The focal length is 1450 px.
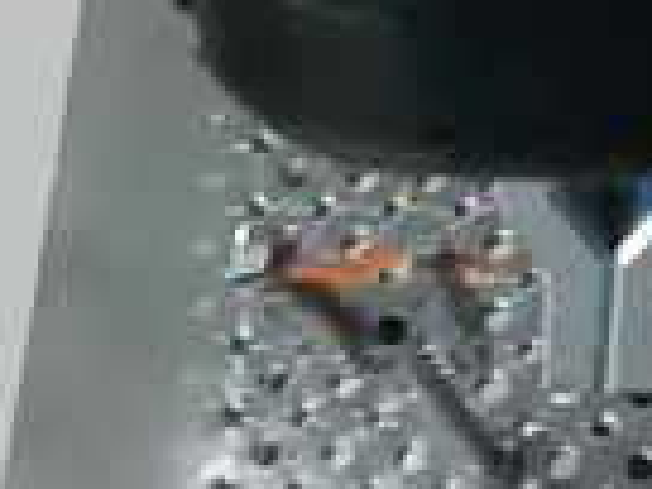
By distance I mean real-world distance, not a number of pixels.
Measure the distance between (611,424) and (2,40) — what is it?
0.223 metres

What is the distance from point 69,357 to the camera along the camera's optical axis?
1.368ft

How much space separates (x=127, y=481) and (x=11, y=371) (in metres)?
0.049

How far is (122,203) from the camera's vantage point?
1.408 ft

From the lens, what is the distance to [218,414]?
15.76 inches

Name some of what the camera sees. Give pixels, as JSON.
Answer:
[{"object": "orange-tipped clip", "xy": [347, 275]}]

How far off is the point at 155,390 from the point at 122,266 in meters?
0.039

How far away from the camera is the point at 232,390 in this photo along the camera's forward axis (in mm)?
401

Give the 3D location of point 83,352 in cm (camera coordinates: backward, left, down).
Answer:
(-41.7, 6.7, 3.0)

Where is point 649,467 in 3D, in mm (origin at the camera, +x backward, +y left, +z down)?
(-370, -84, 58)

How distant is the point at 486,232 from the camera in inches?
15.39

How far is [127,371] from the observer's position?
411 mm

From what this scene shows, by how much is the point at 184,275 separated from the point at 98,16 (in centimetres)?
9.0

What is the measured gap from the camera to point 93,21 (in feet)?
1.483

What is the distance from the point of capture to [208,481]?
394 mm
